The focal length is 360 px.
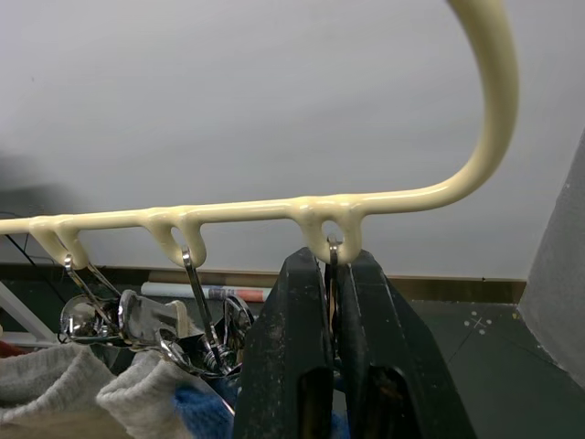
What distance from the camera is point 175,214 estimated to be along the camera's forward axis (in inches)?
3.59

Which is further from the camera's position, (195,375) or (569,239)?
(569,239)

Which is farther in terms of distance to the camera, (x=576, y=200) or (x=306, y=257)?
(x=576, y=200)

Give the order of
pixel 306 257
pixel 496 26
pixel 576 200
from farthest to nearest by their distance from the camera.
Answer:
pixel 576 200
pixel 306 257
pixel 496 26

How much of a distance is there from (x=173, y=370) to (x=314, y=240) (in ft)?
0.206

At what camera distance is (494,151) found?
7.1cm

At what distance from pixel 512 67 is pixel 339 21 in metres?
0.688

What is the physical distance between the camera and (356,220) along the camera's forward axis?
8.0 cm

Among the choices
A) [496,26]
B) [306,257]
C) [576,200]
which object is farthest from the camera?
[576,200]

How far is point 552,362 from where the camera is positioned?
863 millimetres

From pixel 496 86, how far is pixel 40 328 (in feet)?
4.255

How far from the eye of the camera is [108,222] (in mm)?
100

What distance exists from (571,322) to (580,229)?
22.4cm

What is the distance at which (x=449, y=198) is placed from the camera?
0.074 metres

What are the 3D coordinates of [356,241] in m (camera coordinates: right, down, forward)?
(0.014, 0.006, 0.082)

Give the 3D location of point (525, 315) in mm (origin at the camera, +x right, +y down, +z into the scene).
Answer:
(622, 266, 946)

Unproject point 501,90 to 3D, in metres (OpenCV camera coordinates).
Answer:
(0.039, -0.024, 0.067)

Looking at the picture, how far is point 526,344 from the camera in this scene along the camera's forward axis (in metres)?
0.899

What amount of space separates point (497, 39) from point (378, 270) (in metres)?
0.050

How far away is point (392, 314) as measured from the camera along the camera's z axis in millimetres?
68

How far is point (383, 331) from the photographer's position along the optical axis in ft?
0.212

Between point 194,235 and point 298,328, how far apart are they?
42 millimetres

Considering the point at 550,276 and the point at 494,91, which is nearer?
the point at 494,91
